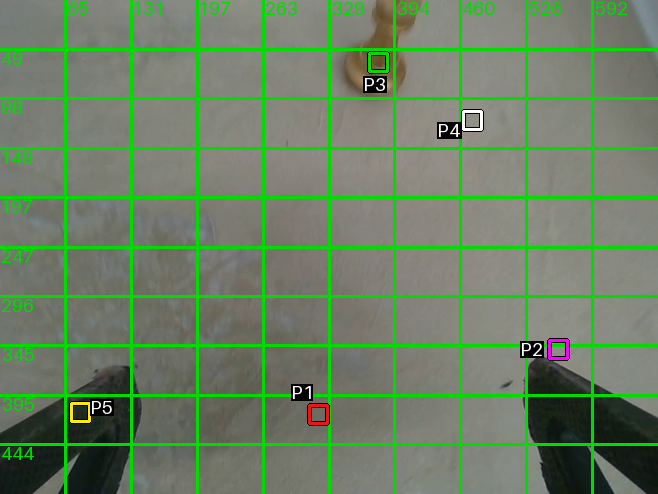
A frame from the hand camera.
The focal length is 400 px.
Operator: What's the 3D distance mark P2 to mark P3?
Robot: 14.6 cm.
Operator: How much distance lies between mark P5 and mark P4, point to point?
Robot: 19.3 cm.
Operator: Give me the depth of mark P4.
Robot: 19.6 cm.
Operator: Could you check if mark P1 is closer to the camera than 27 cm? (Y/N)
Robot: Y.
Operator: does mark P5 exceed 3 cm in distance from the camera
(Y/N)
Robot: Y.
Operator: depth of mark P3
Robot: 17.9 cm.
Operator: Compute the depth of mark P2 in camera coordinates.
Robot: 16.5 cm.
